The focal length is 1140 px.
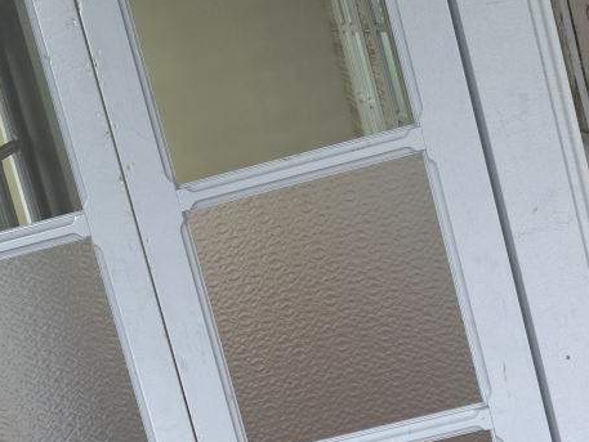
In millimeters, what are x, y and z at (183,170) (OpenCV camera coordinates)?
(-163, -74, 1674)

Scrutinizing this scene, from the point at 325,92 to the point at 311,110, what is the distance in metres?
0.03

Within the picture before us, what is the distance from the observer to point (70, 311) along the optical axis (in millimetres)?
1699

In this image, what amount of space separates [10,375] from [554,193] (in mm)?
846

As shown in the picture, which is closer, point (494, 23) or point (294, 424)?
point (494, 23)

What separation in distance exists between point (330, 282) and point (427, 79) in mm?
329

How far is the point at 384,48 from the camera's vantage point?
166 centimetres

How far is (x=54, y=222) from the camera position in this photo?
1670 mm

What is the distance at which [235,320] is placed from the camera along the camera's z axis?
5.63 ft

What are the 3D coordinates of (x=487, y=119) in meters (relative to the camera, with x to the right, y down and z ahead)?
(0.27, -0.15, 1.66)

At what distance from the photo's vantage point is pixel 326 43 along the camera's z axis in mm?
1656

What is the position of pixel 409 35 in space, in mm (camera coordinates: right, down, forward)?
(161, -264, 1645)

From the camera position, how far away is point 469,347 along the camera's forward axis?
68.7 inches

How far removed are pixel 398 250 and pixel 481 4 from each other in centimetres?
37

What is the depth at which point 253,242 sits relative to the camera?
1.70 m

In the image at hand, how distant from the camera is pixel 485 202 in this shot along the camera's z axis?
66.7 inches

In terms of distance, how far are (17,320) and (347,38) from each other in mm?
645

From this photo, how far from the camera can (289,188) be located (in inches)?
66.4

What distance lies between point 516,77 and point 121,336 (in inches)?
27.0

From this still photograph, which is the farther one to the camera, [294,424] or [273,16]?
[294,424]
